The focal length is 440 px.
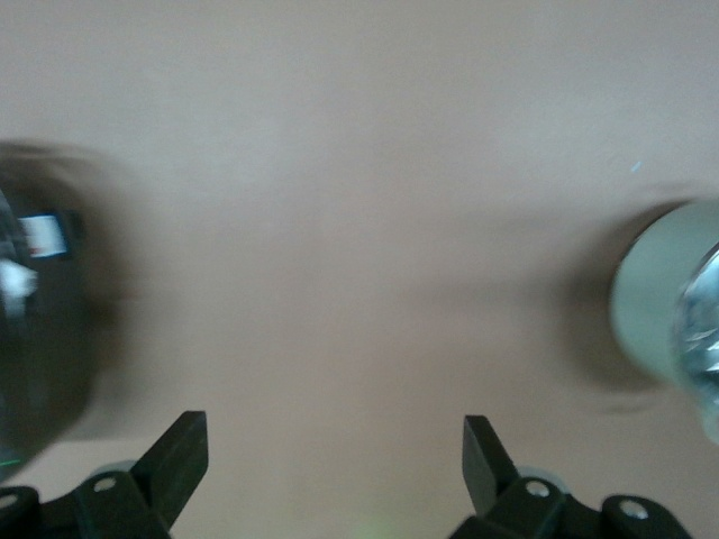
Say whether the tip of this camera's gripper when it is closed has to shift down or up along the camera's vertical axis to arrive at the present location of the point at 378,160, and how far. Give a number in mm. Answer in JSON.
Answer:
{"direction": "up", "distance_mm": 205}

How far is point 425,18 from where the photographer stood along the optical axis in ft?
1.674

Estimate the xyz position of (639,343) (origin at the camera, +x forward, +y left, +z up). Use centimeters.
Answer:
(52.6, -33.7, -8.4)

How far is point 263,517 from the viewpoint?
0.659 meters

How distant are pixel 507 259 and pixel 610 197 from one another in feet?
0.498

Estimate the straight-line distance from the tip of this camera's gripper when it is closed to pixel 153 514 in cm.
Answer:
8.4

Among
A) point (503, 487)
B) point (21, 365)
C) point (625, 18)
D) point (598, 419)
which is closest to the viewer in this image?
point (503, 487)

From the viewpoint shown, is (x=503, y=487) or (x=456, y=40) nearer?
(x=503, y=487)

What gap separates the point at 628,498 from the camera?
10.1cm

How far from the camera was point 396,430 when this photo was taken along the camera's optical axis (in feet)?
2.052

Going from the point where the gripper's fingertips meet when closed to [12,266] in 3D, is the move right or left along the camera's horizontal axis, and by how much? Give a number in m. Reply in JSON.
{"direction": "left", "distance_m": 0.333}

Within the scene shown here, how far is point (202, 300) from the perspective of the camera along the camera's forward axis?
58.5 centimetres

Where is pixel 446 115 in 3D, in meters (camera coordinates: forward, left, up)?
(0.534, -0.103, 0.196)

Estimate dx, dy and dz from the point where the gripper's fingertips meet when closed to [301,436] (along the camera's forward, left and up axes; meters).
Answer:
(0.464, 0.078, -0.172)

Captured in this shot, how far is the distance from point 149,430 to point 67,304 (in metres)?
0.229

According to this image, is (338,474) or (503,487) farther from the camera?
(338,474)

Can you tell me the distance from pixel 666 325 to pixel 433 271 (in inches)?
10.46

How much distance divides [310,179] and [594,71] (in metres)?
0.370

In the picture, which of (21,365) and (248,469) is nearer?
(21,365)

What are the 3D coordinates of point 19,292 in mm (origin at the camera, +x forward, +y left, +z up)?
(428, 341, -18)

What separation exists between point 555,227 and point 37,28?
0.677 m

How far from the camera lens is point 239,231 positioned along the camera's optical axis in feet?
1.854

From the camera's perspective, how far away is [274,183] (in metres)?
0.552

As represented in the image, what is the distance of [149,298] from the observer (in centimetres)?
58.5

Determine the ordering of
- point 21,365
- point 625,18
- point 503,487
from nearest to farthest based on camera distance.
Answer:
point 503,487 → point 21,365 → point 625,18

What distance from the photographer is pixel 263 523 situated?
0.661 metres

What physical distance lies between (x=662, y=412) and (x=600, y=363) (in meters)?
0.125
